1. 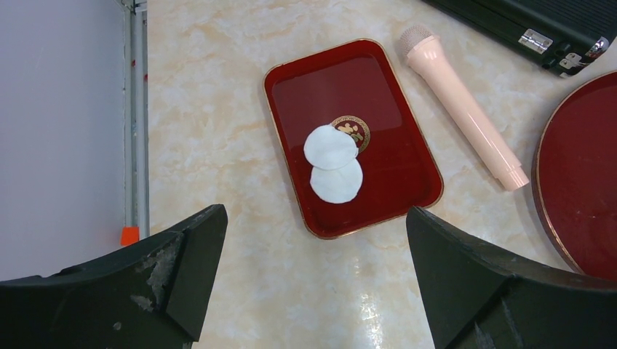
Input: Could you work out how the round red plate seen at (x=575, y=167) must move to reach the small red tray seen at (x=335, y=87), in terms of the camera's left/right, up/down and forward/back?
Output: 28.0 cm left, 10.8 cm up, 5.7 cm forward
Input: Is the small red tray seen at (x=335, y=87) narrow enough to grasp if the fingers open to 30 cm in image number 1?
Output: yes
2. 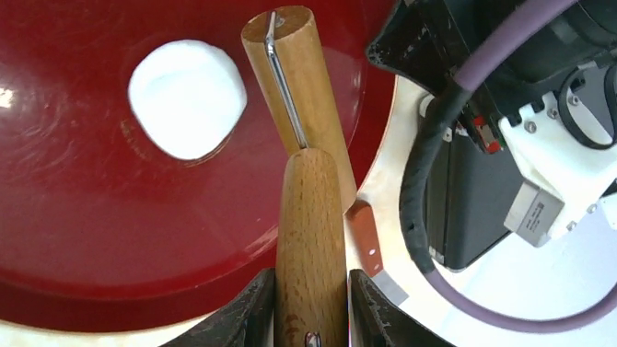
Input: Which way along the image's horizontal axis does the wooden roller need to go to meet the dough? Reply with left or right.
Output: left
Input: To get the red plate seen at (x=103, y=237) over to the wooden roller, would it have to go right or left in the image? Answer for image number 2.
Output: right
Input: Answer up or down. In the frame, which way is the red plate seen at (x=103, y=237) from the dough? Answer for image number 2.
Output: down
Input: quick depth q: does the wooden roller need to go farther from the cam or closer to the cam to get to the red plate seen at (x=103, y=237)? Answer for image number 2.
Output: farther
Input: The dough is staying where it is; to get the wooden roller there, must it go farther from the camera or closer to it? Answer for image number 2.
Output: farther
